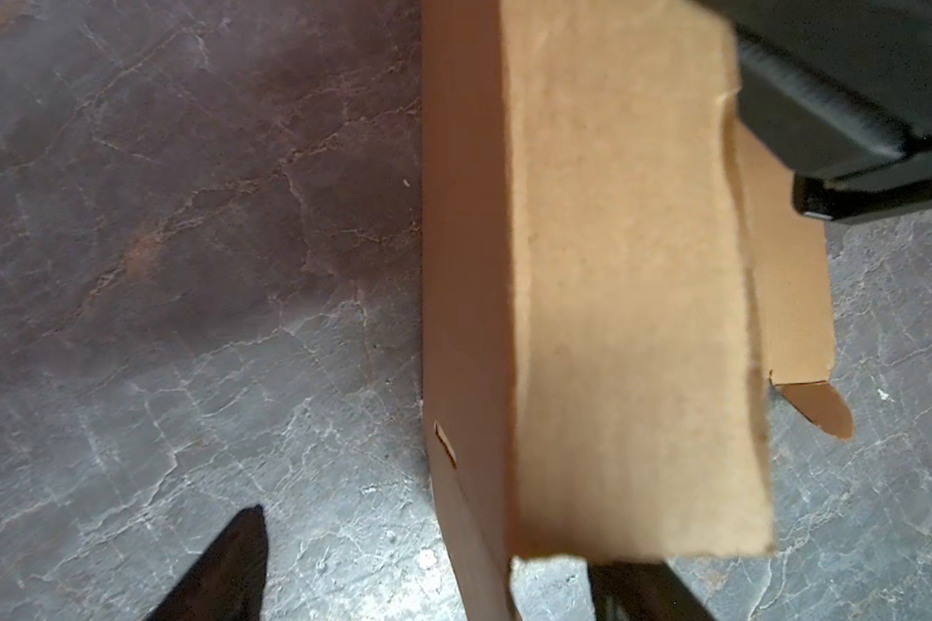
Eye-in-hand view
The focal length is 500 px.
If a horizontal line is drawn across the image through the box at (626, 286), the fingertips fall below it.
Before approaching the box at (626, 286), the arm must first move 31 mm right and 49 mm up.
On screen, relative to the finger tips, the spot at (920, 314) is higher.
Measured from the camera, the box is 75 mm away.
